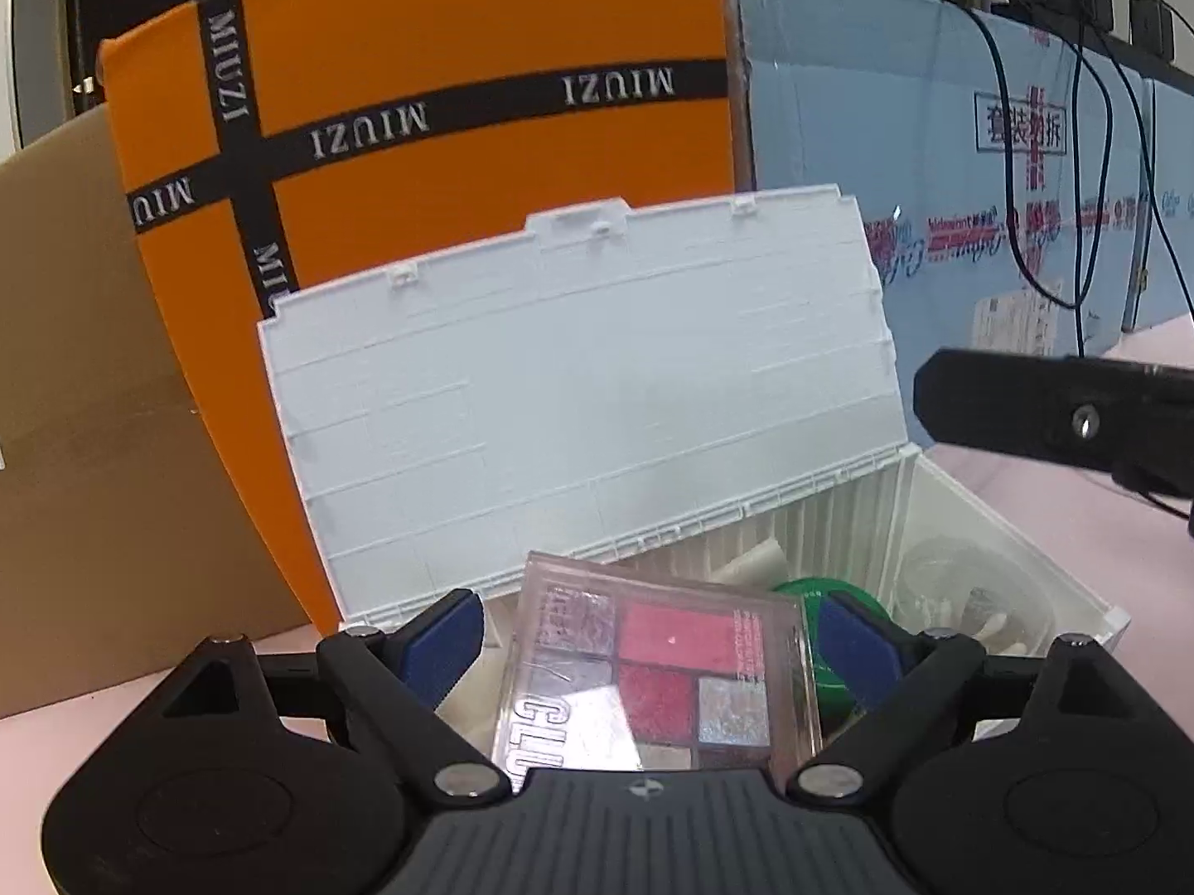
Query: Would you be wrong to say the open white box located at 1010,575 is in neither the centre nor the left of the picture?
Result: No
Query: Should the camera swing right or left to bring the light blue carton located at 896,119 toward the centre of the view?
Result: Right
